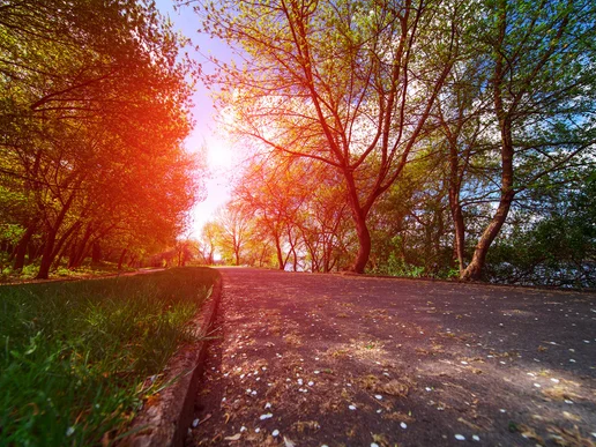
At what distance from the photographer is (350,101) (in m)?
9.96

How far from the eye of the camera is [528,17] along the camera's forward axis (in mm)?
6208

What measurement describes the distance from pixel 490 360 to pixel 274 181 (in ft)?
38.4

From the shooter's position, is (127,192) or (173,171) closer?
(127,192)

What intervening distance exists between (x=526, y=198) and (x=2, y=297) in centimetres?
1307

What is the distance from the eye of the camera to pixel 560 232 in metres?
8.89

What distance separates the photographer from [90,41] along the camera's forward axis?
5.15m

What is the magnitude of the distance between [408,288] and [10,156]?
12.1 meters

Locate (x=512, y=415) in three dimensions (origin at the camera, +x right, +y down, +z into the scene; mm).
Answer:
(1161, 1043, 1382)

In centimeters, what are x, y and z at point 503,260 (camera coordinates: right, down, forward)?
(848, 153, 1045)

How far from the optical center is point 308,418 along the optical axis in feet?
4.43

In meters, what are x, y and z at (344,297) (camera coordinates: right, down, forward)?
(0.93, 1.49, 5.00)

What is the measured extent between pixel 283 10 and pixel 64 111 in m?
6.97

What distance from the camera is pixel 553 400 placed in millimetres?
1510

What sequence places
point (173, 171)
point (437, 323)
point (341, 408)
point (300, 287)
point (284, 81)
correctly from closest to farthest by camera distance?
point (341, 408), point (437, 323), point (300, 287), point (284, 81), point (173, 171)

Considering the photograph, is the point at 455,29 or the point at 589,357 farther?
the point at 455,29

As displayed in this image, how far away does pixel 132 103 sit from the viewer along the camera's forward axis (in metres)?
6.17

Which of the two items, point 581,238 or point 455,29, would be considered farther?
point 581,238

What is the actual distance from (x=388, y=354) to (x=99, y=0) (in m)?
7.85

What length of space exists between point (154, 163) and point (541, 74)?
12729 millimetres

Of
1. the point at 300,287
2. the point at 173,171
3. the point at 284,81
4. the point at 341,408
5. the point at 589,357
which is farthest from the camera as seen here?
the point at 173,171

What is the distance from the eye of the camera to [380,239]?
47.5ft

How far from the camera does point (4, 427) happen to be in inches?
34.2
